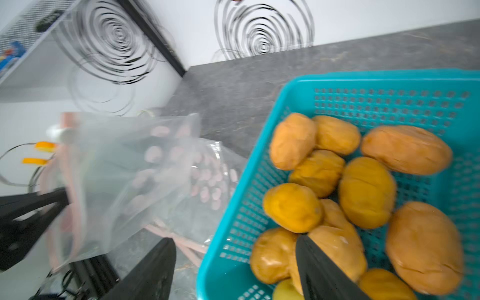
[request] How far apart sideways are the gripper tips and the teal basket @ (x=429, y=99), and in what direction?
[reply] right by 23.7 cm
[request] Along the approach direction, how far is the teal basket past the fingertips?
[reply] 15.0 cm
[request] quick one: wrist camera frame, up or down for the fingers to point at the teal basket
[reply] up
